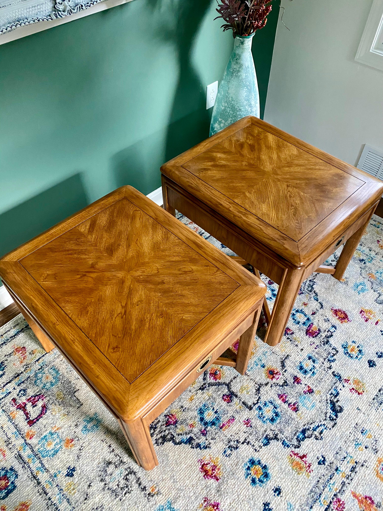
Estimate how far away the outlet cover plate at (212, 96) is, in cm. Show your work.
Edge pixels: (217, 80), (206, 109)
Physical size ~ 14.7 cm
Apparent size = sqrt((217 - 206)**2 + (109 - 80)**2) = 31 px
Focal length ~ 380 px
Depth = focal length * physical size / apparent size = 380 * 14.7 / 31 = 180.2 cm
